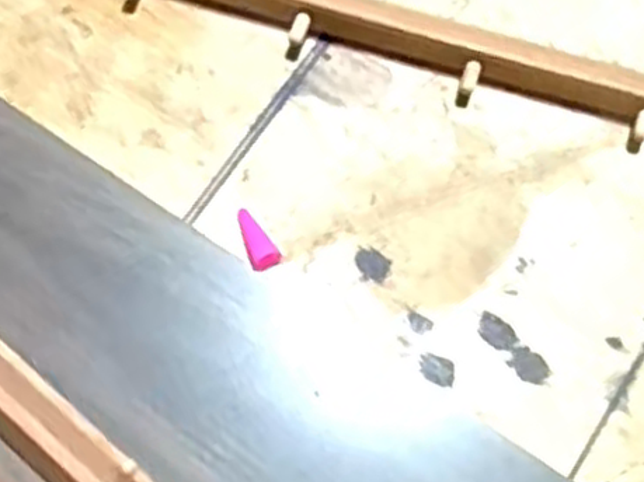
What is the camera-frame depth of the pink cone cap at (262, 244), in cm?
50.3
